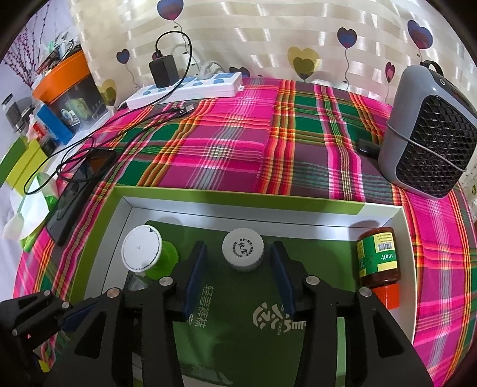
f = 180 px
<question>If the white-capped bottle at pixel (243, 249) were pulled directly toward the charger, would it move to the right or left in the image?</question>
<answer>left</answer>
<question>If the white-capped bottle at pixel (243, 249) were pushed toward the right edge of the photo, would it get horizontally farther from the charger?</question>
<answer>yes</answer>
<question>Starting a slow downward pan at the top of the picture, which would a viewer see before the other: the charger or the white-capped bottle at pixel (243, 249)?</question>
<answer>the charger</answer>
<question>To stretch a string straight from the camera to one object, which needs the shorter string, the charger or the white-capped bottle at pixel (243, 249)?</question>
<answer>the white-capped bottle</answer>
